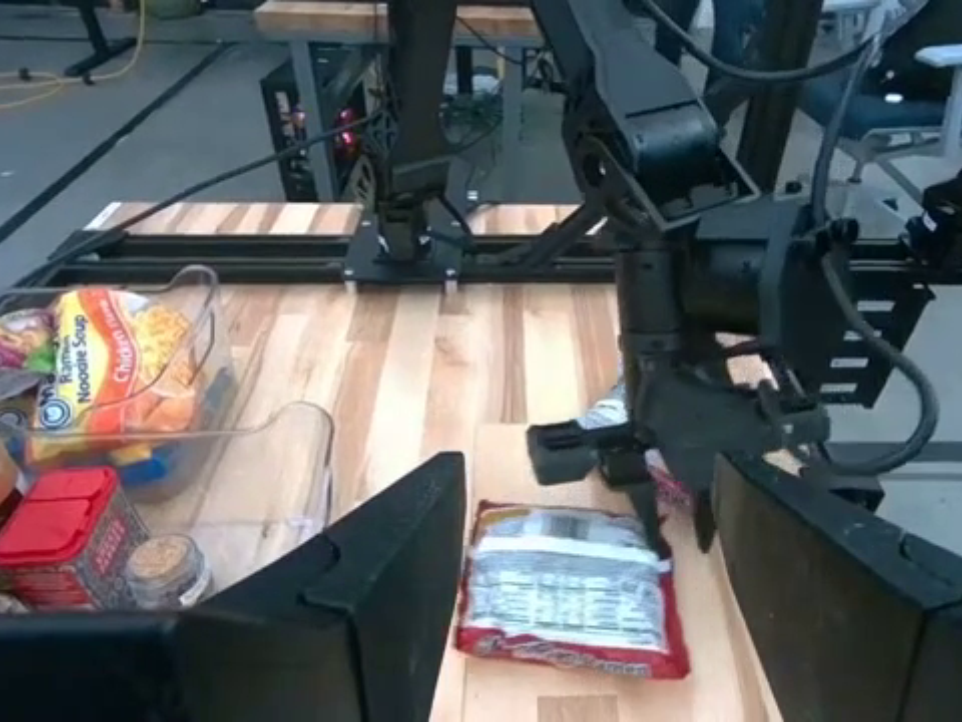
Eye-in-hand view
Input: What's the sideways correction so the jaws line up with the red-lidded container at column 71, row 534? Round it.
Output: 27 centimetres to the left
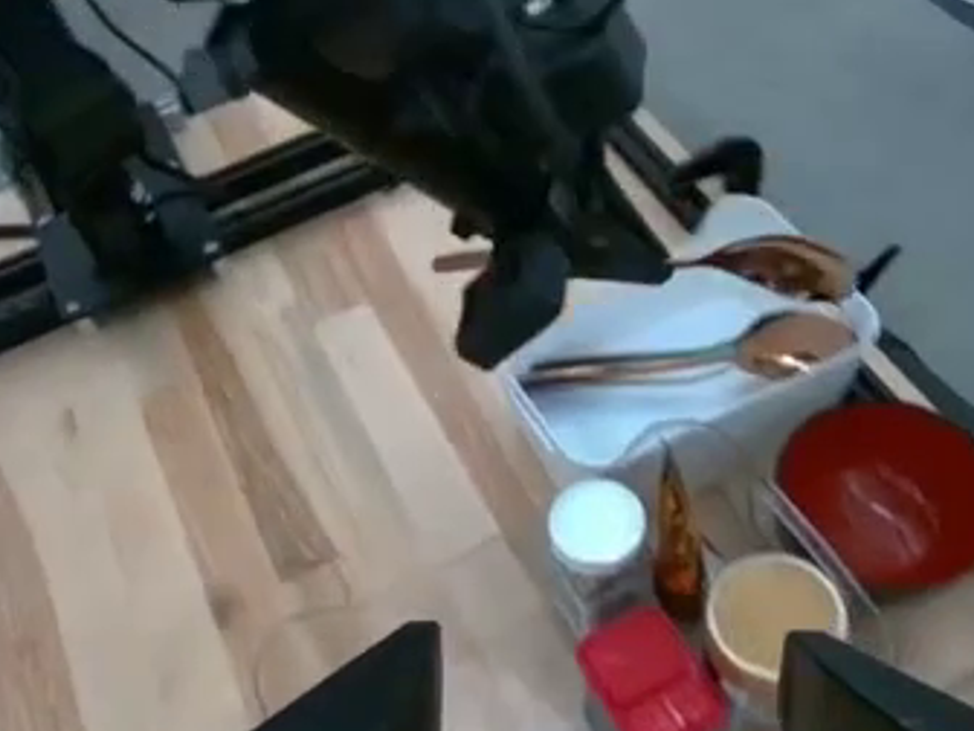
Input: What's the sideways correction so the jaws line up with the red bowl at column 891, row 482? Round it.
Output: 19 centimetres to the right
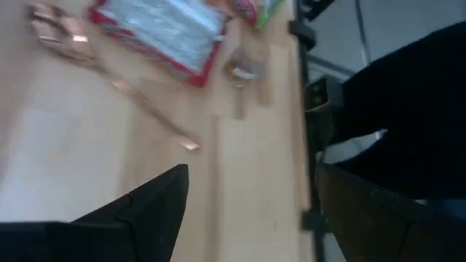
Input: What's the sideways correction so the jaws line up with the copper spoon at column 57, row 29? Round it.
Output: 18 centimetres to the left
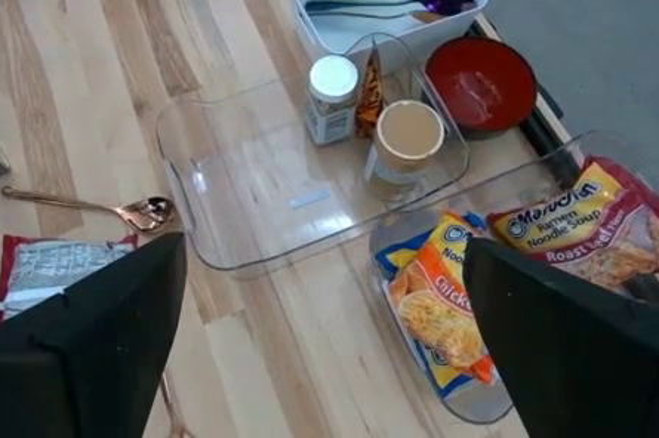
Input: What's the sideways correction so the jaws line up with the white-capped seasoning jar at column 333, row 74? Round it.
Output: 4 centimetres to the right
